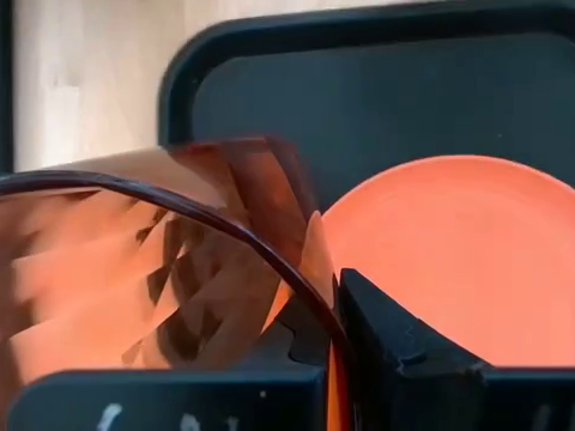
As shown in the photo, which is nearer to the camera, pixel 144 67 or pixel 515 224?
pixel 515 224

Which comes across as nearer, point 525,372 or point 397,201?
point 525,372

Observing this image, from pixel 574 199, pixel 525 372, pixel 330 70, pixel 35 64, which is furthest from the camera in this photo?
pixel 35 64

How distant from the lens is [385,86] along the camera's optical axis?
0.29 m

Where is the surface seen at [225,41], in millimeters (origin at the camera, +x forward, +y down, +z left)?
(310, -138, 49)

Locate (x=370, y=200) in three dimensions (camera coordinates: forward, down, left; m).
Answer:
(0.275, -0.011, -0.059)

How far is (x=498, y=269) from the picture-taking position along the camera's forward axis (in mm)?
272

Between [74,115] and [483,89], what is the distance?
33.1 centimetres

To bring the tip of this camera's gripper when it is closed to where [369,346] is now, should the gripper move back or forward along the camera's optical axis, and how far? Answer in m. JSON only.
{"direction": "back", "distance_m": 0.035}

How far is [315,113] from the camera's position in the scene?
0.991 feet

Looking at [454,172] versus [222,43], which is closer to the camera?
[454,172]

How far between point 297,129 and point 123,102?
150 millimetres

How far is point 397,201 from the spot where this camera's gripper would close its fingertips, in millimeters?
184

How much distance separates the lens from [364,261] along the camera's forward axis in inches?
11.17

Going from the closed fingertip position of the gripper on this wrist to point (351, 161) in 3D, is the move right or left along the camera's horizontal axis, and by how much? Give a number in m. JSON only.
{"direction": "right", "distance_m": 0.034}

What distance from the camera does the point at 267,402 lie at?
0.04m

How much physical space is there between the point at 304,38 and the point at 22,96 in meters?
0.25

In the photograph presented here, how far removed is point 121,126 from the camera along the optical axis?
0.33 m

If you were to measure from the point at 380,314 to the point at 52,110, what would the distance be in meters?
0.36

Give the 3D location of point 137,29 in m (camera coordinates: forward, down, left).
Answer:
(0.331, -0.156, 0.126)

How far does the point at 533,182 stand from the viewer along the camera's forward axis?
25.5cm

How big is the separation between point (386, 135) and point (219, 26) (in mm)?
157

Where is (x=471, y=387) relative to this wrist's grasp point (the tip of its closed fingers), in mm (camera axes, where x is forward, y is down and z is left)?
(-71, -3, -3)

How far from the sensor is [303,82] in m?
0.30

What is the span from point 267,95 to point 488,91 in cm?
16.7

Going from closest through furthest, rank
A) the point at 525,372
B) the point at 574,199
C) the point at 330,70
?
the point at 525,372
the point at 574,199
the point at 330,70

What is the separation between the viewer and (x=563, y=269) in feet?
0.86
